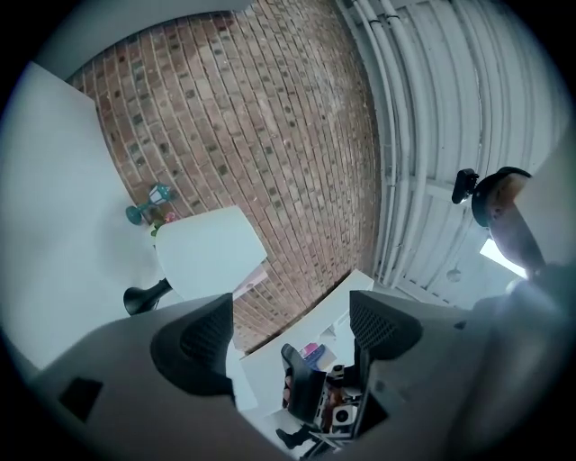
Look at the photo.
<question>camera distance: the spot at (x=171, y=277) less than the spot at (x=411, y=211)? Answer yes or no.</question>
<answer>Yes</answer>
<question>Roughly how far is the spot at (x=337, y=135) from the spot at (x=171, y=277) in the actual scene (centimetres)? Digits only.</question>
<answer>102.9</answer>
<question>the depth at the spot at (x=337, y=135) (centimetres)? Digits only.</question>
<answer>76.3</answer>
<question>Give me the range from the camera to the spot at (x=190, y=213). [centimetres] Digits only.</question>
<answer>51.0</answer>
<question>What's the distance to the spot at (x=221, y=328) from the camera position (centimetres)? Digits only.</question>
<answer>6.8</answer>
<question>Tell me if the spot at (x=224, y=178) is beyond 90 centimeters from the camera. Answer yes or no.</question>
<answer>No</answer>
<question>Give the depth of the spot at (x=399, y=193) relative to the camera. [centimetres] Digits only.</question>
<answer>115.0</answer>
